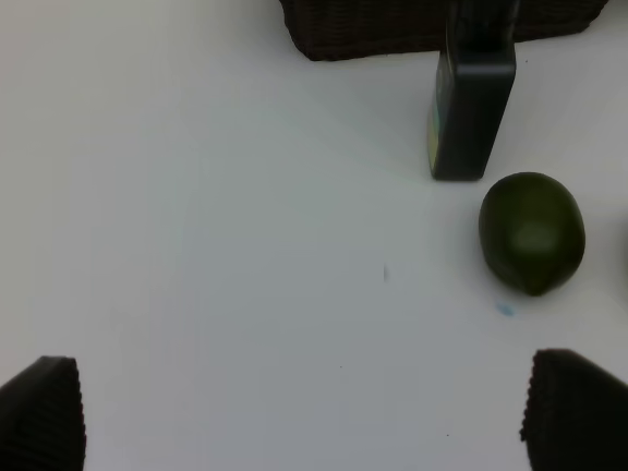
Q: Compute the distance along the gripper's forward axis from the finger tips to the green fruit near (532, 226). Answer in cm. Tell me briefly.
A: The gripper's remaining advance to be level with the green fruit near (532, 226) is 23.4cm.
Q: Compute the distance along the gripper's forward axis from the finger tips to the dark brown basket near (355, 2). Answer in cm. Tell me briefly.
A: The gripper's remaining advance to be level with the dark brown basket near (355, 2) is 37.9cm.
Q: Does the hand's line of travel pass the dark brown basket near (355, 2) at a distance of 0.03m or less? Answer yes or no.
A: no
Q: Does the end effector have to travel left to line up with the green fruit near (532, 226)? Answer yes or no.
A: no
